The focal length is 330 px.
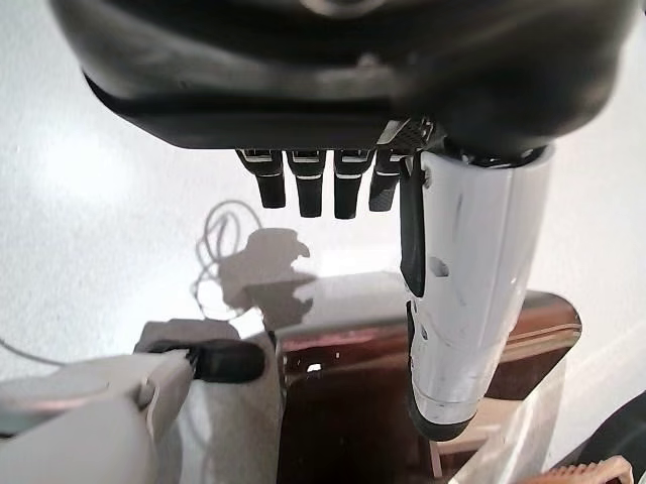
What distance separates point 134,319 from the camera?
0.469m

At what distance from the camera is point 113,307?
46.5cm

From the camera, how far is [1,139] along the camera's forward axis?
47.1cm

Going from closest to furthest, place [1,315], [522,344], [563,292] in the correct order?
[522,344]
[1,315]
[563,292]

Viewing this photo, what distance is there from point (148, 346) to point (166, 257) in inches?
5.09

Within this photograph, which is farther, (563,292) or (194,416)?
(563,292)

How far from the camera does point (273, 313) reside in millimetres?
524

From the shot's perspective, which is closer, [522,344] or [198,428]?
[522,344]

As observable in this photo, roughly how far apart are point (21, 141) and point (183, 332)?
0.368 metres

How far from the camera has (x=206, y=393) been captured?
473 millimetres

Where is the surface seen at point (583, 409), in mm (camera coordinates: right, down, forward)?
(533, 365, 684)

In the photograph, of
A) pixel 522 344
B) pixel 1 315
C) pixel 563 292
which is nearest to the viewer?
pixel 522 344

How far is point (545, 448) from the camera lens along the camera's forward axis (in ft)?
2.109

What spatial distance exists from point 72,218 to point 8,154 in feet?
0.423

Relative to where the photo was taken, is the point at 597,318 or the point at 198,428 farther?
the point at 597,318

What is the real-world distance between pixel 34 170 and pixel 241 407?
0.461 meters

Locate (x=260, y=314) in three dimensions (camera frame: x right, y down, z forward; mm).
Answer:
(-112, 122, 519)

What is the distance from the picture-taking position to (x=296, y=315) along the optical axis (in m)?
0.534

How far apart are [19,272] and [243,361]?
1.075 ft

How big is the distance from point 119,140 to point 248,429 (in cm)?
48.7

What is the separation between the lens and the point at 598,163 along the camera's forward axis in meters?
0.867

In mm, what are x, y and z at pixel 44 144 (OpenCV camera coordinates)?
(-427, -138, 485)

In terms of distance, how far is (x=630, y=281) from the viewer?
31.75 inches
